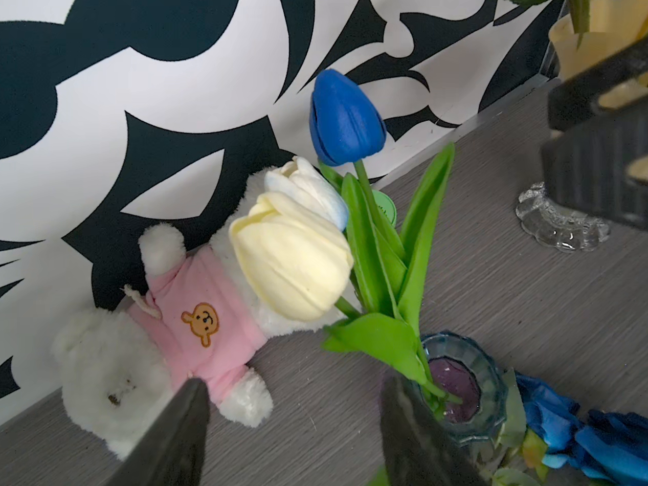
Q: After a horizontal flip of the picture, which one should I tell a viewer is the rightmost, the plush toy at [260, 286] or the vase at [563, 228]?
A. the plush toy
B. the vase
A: A.
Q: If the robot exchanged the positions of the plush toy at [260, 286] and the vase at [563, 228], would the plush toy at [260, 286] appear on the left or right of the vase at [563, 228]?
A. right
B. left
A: A.
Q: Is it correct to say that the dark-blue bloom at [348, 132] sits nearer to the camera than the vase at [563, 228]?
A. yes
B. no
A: A.
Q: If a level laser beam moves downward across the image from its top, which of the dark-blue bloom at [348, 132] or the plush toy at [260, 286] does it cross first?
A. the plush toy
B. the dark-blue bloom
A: B.
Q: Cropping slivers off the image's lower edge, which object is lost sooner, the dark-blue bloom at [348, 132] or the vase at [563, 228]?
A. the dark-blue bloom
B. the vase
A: B.
